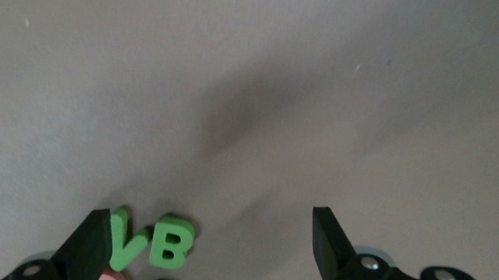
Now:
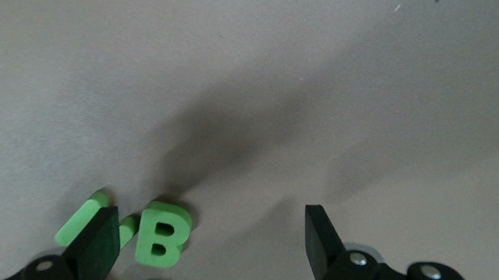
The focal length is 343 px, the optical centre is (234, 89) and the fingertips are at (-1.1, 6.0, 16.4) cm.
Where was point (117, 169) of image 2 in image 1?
[135, 184]
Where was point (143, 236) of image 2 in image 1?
[156, 243]
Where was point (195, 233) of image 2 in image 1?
[198, 241]
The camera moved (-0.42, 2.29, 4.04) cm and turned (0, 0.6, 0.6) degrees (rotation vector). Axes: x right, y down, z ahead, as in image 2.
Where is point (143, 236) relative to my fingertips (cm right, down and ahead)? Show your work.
In image 1: (156, 243)
Lens distortion: small
With the camera's turn undone = (156, 243) rotated by (0, -0.6, -0.6) degrees = (154, 244)
Shift in x = 154 - 143 = 11 px
Pixels from centre = 154 - 234 = -80 px
Depth = (focal length * move right - pixels from centre * move ahead) / shift = (343 * (-0.42) - (-80) * 4.04) / 11 = (-144.06 - (-323.2)) / 11 = 179.14 / 11 = 16.3 cm
Right of the camera = (x - centre x) * depth / focal length = (143 - 234) * 16.3 / 343 = -4.3 cm
Down from the camera = (y - centre y) * depth / focal length = (236 - 89) * 16.3 / 343 = 7.0 cm
Offset = (right, down, depth) - fingertips = (-4.3, 7.0, 16.3) - (-1.1, 6.0, 16.4) = (-3.2, 1.0, -0.1) cm
Is that point where the fingertips would close? maybe
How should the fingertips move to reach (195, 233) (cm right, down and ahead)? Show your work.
In image 1: (198, 241)
Lens distortion: small
With the camera's turn undone = (198, 241) rotated by (0, -0.6, -0.6) degrees = (196, 242)
Shift in y = 242 - 233 = 9 px, too small to triangulate
Depth by eye ~ 17.6 cm
Right of the camera = (x - centre x) * depth / focal length = (195 - 234) * 17.6 / 343 = -2.0 cm
Down from the camera = (y - centre y) * depth / focal length = (233 - 89) * 17.6 / 343 = 7.4 cm
Offset = (right, down, depth) - fingertips = (-2.0, 7.4, 17.6) - (-1.1, 6.0, 16.4) = (-0.9, 1.4, 1.2) cm
Is that point where the fingertips would close? maybe
